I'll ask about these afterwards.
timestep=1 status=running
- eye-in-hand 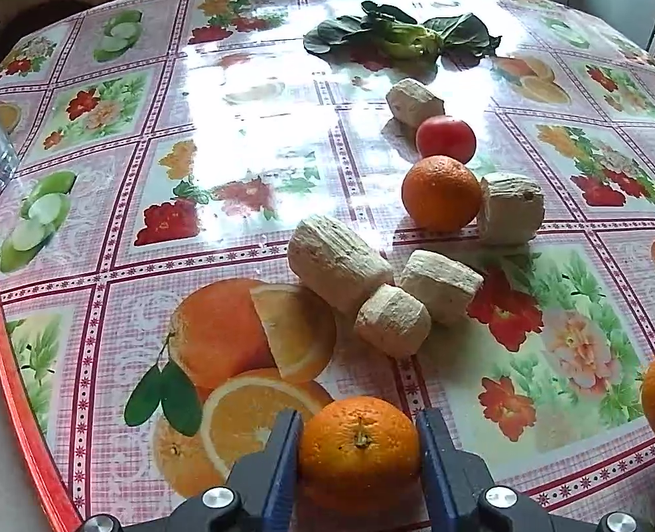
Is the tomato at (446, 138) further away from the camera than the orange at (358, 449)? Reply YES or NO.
YES
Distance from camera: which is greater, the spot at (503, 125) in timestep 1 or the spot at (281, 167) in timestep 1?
spot at (503, 125) in timestep 1
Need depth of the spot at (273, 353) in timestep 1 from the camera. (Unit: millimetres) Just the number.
145
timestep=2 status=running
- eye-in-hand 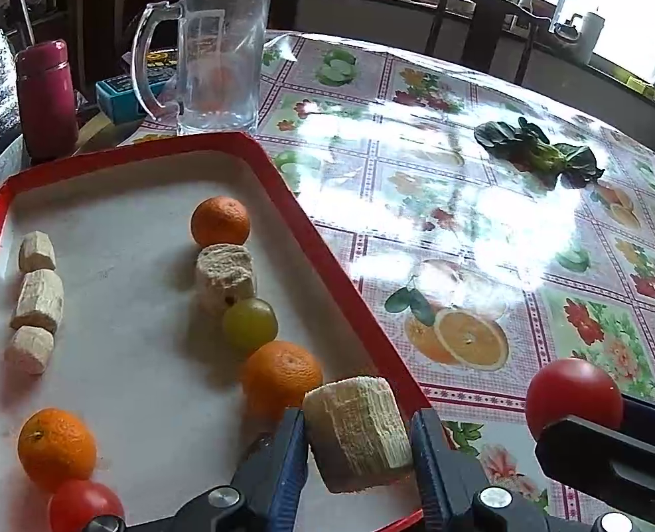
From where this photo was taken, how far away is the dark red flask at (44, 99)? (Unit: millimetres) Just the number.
342
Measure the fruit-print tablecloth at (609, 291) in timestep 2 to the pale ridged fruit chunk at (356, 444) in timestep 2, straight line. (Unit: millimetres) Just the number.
303
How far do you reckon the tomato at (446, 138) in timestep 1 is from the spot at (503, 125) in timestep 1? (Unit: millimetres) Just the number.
88
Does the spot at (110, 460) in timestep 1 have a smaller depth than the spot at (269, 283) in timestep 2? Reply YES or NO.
YES
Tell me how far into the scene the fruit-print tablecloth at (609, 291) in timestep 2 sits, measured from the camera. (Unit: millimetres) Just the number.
290
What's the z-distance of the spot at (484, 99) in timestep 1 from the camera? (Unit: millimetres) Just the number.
280
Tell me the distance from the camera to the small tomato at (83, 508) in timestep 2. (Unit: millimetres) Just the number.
105
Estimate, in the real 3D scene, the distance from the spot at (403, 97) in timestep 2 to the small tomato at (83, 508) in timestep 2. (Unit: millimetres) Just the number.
512
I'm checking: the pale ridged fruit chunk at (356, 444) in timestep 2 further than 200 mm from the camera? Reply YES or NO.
NO
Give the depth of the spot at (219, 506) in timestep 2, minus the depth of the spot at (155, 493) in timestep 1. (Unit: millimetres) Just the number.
-39
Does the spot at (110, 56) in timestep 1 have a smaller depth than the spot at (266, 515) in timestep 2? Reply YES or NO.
NO
